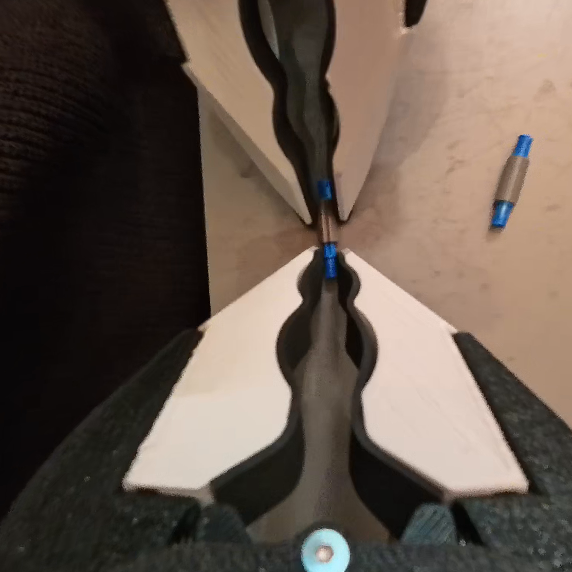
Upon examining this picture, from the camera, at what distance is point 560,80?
0.444ft

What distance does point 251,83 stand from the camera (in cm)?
12.0

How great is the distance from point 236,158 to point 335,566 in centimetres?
15.0

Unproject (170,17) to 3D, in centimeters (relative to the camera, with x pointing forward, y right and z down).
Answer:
(11.3, -2.9, -6.9)

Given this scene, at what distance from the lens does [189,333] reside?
0.10m

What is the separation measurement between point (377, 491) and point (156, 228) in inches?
6.16

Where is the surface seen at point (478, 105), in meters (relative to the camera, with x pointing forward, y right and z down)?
(0.144, 0.070, -0.065)

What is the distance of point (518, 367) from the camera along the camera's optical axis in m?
0.13

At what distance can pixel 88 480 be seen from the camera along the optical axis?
0.223ft

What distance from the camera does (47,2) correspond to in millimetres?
198

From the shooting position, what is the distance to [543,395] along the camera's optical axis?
13.0 centimetres

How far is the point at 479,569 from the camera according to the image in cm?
4.8

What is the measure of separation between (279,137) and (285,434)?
93 millimetres

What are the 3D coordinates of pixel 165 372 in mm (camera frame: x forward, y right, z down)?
(87, -24, 18)

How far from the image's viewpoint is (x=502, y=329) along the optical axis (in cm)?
13.6
